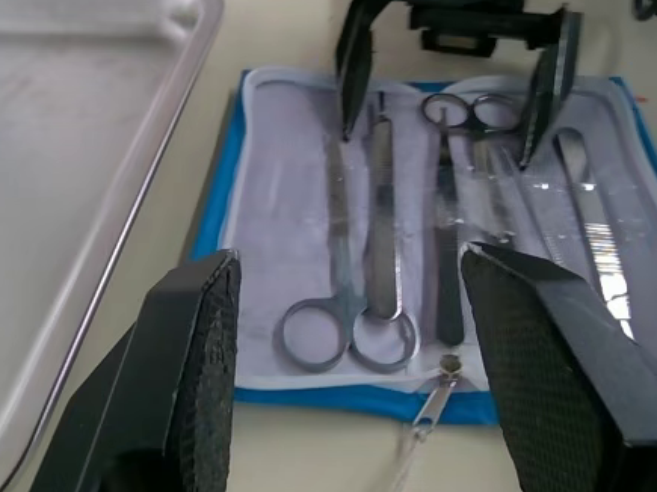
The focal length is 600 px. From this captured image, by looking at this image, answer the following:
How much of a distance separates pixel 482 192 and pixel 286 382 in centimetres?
11.2

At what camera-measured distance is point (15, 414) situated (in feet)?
0.590

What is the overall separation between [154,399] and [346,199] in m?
0.182

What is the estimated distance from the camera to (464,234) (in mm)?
226

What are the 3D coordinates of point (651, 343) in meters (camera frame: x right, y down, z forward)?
(0.103, 0.031, 0.198)

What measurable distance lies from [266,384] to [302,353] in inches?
0.65

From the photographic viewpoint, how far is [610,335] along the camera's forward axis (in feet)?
0.223

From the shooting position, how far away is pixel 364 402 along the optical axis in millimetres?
185

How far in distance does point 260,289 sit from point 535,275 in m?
0.147

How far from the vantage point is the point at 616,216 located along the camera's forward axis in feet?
0.759

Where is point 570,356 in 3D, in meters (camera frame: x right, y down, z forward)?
(0.026, 0.012, 0.067)

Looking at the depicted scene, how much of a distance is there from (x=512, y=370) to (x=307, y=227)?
0.152m

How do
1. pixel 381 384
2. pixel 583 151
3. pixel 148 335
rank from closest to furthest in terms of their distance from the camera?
pixel 148 335, pixel 381 384, pixel 583 151

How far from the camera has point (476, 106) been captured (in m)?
0.269

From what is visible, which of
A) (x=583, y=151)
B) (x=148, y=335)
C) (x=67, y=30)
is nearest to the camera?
(x=148, y=335)

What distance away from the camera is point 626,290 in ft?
0.687

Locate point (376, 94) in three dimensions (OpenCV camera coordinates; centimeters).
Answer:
(2.3, -7.1, 27.7)

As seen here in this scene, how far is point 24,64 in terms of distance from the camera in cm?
32.9

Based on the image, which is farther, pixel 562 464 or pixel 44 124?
pixel 44 124

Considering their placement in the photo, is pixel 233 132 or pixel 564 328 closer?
pixel 564 328

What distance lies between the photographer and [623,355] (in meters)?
0.066

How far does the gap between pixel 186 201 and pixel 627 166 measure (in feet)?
0.602

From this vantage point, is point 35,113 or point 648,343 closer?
point 648,343
